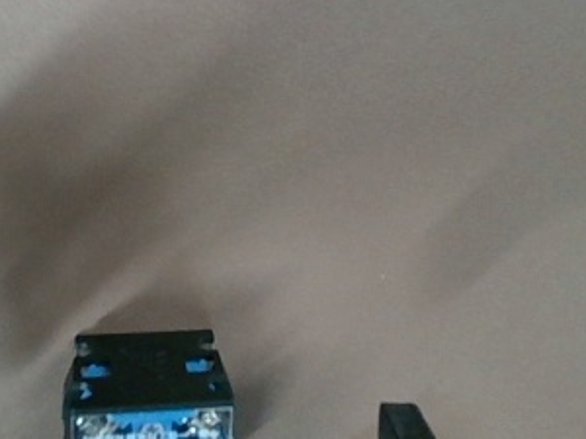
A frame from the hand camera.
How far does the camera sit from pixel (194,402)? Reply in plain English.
The distance between the camera and pixel (194,402) comes out to 15.6cm.
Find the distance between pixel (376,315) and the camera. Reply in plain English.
The distance between the lens and pixel (376,315) is 18.8cm.
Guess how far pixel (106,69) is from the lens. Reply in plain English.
Relative to the camera, pixel (106,69) sits at a depth of 14.7cm.
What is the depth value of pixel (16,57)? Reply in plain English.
Pixel (16,57) lies at roughly 14.2cm from the camera.
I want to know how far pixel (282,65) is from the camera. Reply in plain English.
Pixel (282,65) has a depth from the camera of 15.7cm.
